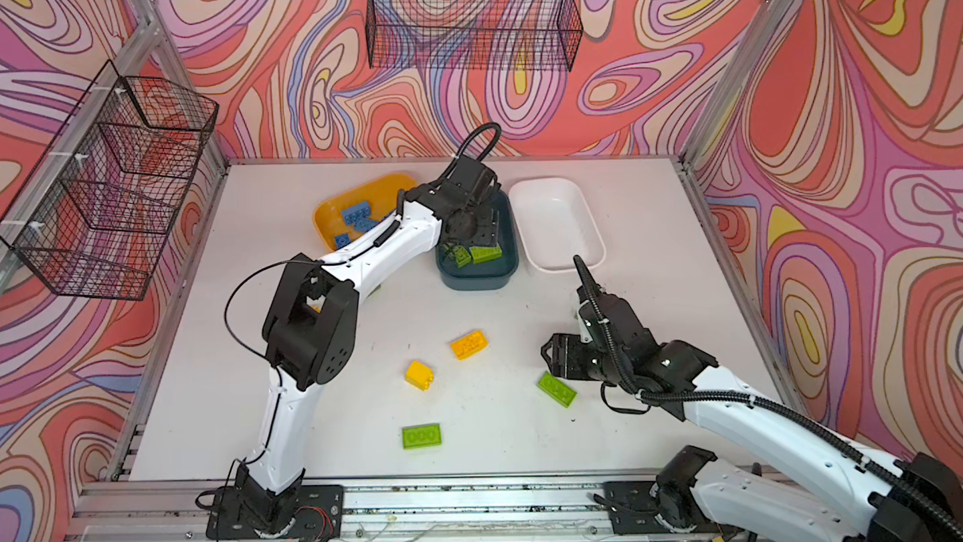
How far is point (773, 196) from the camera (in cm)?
97.5
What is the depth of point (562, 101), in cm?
117.2
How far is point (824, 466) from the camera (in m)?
0.453
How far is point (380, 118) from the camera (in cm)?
119.0
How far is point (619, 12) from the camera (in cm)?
101.1
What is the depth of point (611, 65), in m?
1.096
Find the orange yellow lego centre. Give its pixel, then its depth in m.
(464, 348), 0.916 m
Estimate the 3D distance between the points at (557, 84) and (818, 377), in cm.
75.5
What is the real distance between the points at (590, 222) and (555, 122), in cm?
30.0
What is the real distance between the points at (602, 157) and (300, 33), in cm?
80.4
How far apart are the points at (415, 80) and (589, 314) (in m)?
0.689
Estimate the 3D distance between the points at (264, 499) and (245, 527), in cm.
14.7
